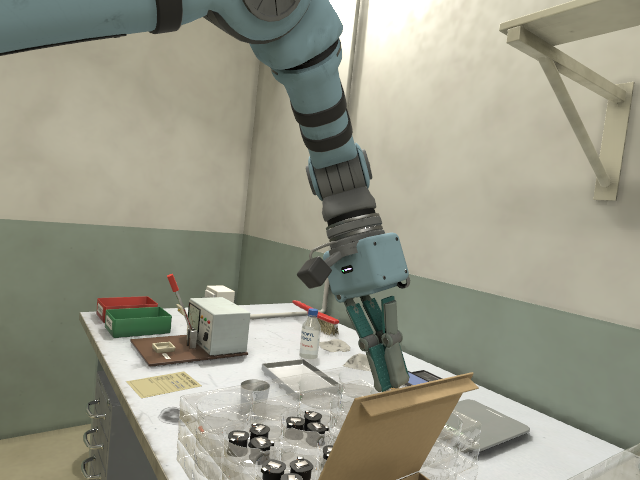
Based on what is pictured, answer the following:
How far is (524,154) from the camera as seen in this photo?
1.237m

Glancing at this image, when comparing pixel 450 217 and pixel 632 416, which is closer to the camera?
pixel 632 416

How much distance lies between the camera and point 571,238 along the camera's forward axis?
1.123 m

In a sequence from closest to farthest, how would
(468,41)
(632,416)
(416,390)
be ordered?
(416,390), (632,416), (468,41)

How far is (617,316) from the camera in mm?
1031

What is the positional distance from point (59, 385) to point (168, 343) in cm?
130.9

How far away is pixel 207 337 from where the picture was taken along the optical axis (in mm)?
1266

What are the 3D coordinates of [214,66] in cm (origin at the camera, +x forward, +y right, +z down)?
(245.3, -59.4, -97.7)

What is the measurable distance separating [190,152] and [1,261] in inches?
40.82

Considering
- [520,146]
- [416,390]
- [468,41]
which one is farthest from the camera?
[468,41]

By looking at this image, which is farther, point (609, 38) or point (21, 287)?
point (21, 287)

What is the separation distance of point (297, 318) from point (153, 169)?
3.847ft

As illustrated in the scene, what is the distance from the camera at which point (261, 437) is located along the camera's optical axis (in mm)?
670

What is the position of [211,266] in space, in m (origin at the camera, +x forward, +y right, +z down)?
(2.578, -0.642, 0.157)

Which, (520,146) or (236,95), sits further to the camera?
(236,95)

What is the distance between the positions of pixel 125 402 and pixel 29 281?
1459 millimetres

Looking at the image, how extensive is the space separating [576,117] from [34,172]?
7.126 feet

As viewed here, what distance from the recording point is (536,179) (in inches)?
47.45

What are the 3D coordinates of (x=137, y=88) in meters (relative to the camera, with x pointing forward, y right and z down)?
(2.237, -0.937, -0.778)

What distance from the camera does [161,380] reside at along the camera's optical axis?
108.1 cm

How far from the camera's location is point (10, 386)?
206.6 cm

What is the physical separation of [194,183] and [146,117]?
1.379 ft

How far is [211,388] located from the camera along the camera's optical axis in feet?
3.503
